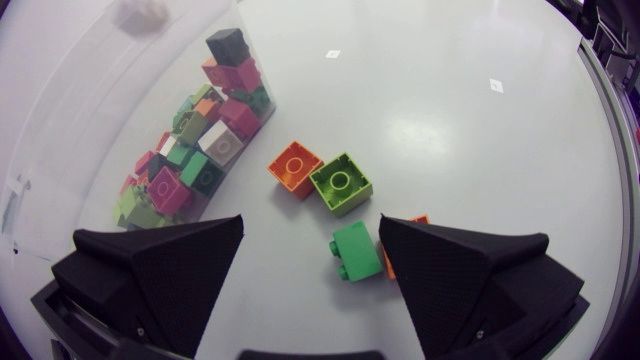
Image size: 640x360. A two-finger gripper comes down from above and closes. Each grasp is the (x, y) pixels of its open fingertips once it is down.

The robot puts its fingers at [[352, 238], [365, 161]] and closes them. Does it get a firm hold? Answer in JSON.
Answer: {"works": false, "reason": "slips"}

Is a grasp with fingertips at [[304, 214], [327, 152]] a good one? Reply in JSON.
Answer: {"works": true}

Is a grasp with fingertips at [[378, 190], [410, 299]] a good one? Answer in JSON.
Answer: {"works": false, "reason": "slips"}

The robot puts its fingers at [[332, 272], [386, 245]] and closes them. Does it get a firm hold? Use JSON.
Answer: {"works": true}

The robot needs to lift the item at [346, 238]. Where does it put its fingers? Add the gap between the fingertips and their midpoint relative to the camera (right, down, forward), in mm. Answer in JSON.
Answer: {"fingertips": [[325, 268], [390, 242]], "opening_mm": 46, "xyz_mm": [30, 60, 136]}

